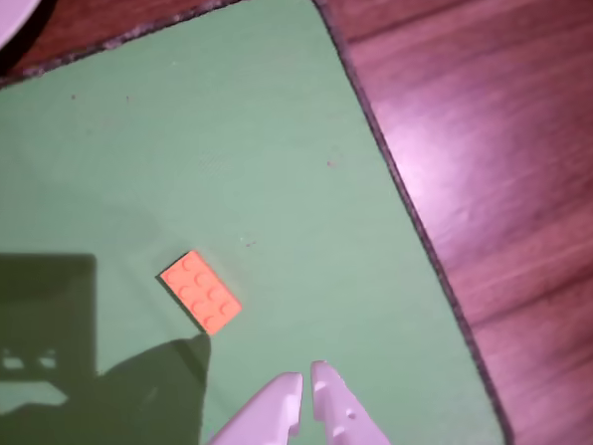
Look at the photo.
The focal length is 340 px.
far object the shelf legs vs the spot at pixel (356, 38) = no shelf legs in view
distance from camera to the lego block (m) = 0.15
